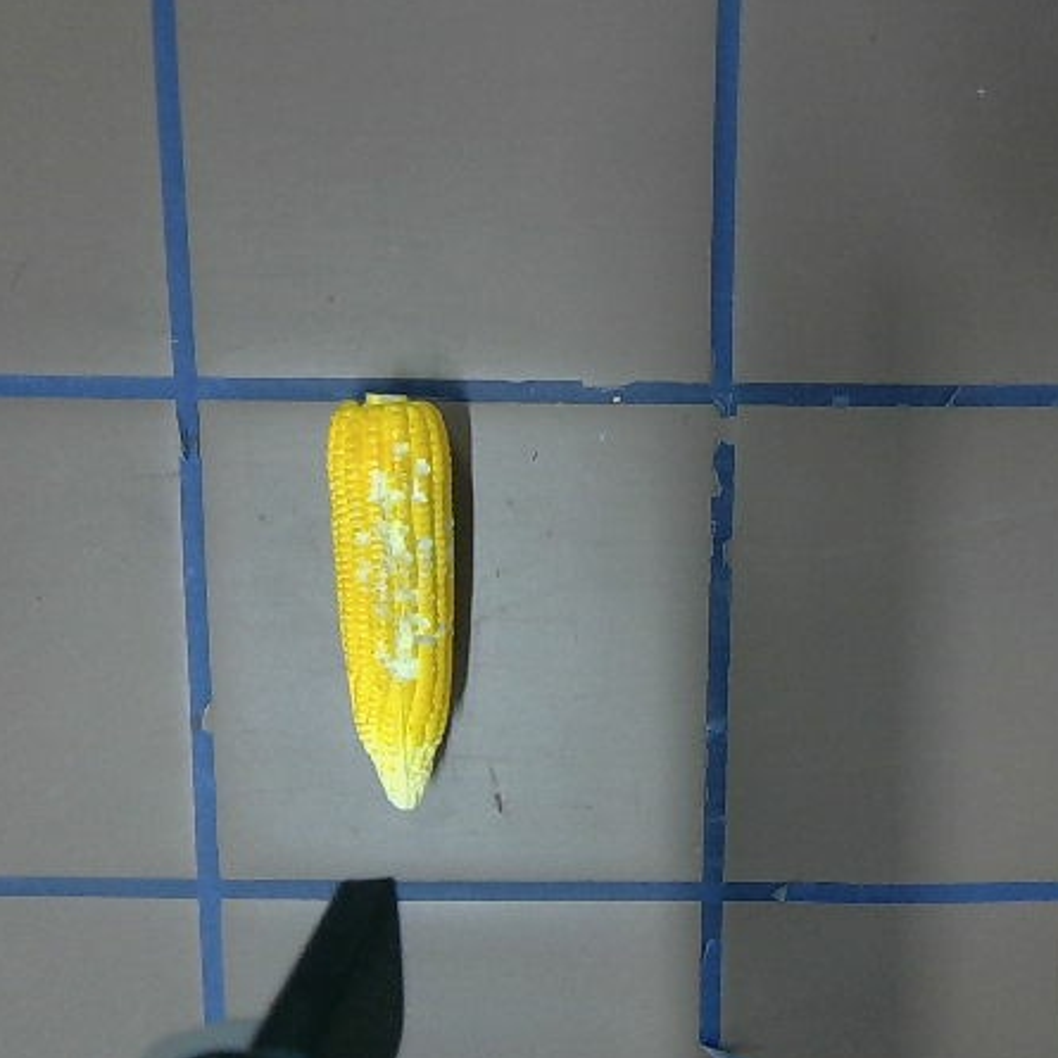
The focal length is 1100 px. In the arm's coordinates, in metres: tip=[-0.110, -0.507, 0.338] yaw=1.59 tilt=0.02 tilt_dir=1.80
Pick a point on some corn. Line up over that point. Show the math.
Corn: at (388, 443)
Going straight down, the gripper lands at: (658, 550)
Gap right in the picture ≈ -0.110 m
Gap up in the picture ≈ 0.054 m
Picture right, in the arm's axes = (cos(yaw), sin(yaw)) = (cos(1.59), sin(1.59)) = (-0.019, 1.000)
Picture up, in the arm's axes = (-sin(yaw), cos(yaw)) = (-1.000, -0.019)
Move = gap right × picture right + gap up × picture up = -0.110 × (-0.019, 1.000) + 0.054 × (-1.000, -0.019) = (-0.052, -0.111) m
New position = tip + move = (-0.110, -0.507) + (-0.052, -0.111) = (-0.162, -0.618) m
Length of the move = √((-0.052)² + (-0.111)²) = 0.123 m
Lined up before the move (within 0.02 m)? 0.123 ≥ 0.02, so no
